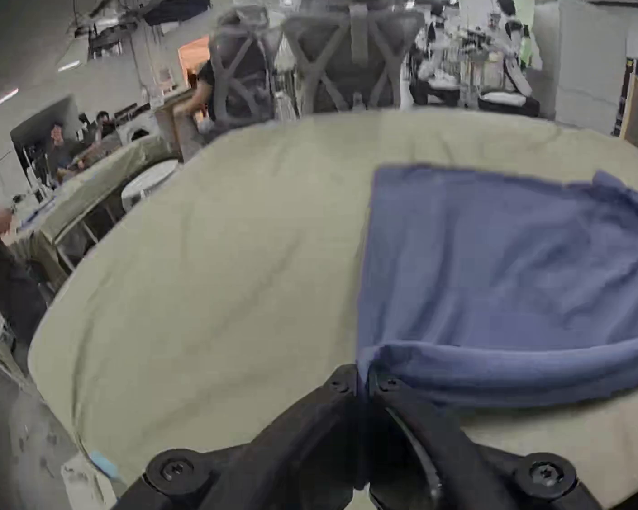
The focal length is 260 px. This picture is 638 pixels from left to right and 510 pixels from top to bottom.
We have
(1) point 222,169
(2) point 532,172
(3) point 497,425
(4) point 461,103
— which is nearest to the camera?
(3) point 497,425

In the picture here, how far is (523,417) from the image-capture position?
124mm

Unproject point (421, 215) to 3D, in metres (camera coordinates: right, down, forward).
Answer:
(0.138, -0.054, 0.327)

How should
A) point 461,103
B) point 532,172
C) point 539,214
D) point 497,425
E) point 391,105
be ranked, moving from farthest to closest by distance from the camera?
point 461,103
point 391,105
point 532,172
point 539,214
point 497,425

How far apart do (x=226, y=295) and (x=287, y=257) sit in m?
0.090

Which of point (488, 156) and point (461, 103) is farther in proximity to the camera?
point (461, 103)

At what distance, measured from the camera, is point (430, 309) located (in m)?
0.224

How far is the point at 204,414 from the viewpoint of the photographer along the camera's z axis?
0.632 feet

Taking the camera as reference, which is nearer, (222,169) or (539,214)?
(539,214)

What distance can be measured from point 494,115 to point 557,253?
2.718 feet

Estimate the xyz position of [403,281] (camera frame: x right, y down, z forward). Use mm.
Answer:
(86, 28, 252)

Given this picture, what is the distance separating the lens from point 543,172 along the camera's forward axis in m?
0.387

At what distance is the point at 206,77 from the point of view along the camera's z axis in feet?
3.581

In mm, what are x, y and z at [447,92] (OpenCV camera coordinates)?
(1638, -2221, 2713)

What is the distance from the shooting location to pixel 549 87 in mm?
1748

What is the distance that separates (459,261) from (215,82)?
1466 millimetres

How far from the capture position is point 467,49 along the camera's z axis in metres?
2.237

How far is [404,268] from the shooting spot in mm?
266

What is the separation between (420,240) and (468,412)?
0.204 metres

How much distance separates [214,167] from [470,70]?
12.571 feet

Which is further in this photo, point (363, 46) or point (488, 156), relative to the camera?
point (363, 46)

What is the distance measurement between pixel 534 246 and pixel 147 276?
1.841 ft

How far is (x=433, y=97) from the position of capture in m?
2.835
